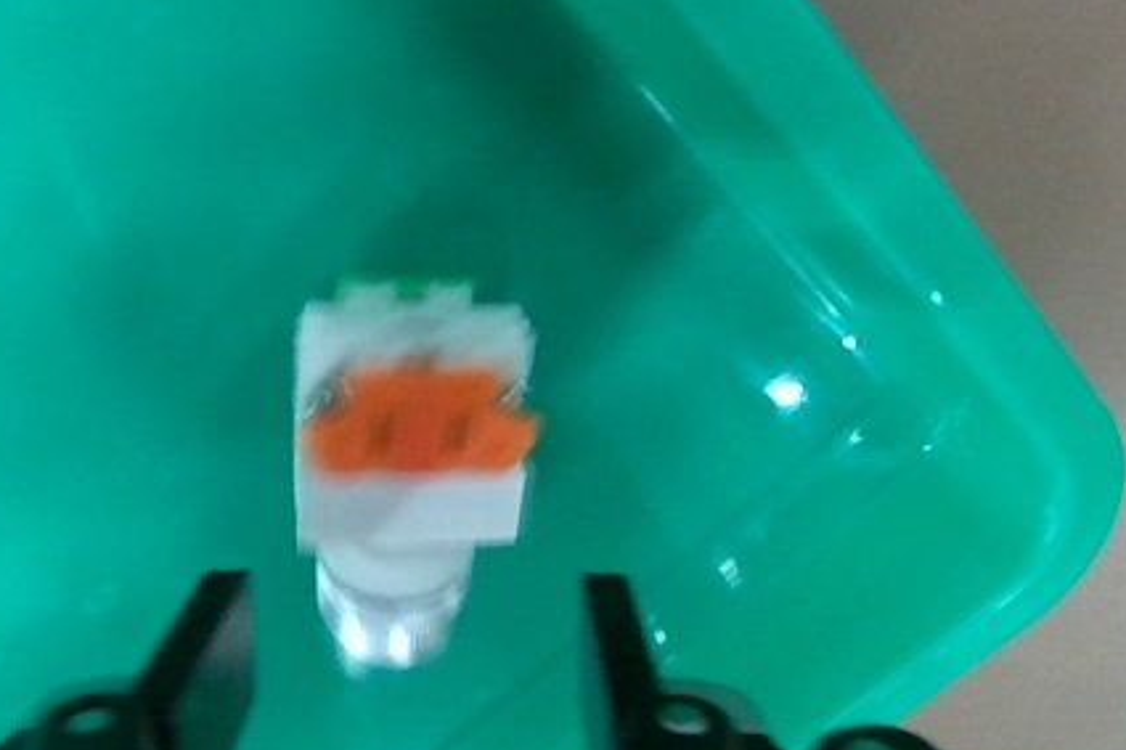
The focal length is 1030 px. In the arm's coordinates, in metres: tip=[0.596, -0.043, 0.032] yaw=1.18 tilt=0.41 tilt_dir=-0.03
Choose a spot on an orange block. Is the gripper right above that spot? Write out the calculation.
Orange block: at (414, 454)
Going straight down, the gripper lands at: (408, 576)
Offset right in the image ≈ 0.002 m
Offset up in the image ≈ 0.027 m
Image right, in the arm's axes = (cos(yaw), sin(yaw)) = (cos(1.18), sin(1.18)) = (0.381, 0.925)
Image up, in the arm's axes = (-sin(yaw), cos(yaw)) = (-0.925, 0.381)
Move = offset right * image right + offset up * image up = 0.002 * (0.381, 0.925) + 0.027 * (-0.925, 0.381) = (-0.024, 0.012) m
New position = tip + move = (0.596, -0.043) + (-0.024, 0.012) = (0.572, -0.031) m
Distance to move = sqrt((-0.024)^2 + 0.012^2) = 0.027 m
Lined up (within 0.02 m)? 0.027 >= 0.02, so no
